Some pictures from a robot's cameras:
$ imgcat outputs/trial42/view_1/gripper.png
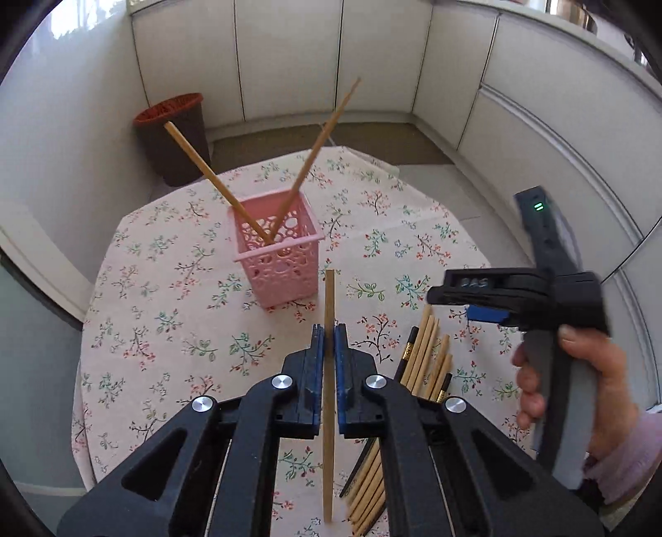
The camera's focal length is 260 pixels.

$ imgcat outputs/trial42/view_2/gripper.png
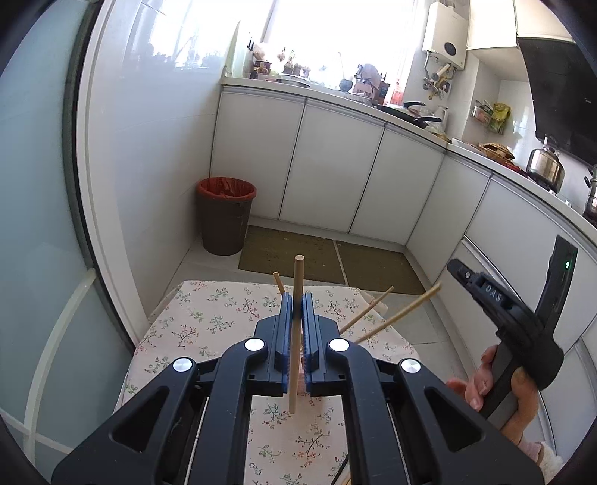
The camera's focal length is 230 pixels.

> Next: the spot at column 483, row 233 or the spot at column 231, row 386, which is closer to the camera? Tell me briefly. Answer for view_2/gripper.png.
The spot at column 231, row 386 is nearer the lens.
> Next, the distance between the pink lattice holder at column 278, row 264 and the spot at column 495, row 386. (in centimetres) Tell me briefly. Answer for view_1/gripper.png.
27.6 cm or so.
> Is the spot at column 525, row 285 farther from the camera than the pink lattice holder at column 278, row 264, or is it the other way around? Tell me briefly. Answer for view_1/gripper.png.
I think the pink lattice holder at column 278, row 264.
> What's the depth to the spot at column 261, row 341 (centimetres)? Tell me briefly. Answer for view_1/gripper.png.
Roughly 25.5 cm from the viewpoint.
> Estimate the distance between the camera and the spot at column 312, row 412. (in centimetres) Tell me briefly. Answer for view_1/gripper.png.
The spot at column 312, row 412 sits about 6.6 cm away.
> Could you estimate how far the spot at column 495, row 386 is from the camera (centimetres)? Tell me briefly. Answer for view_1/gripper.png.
Looks like 22.9 cm.
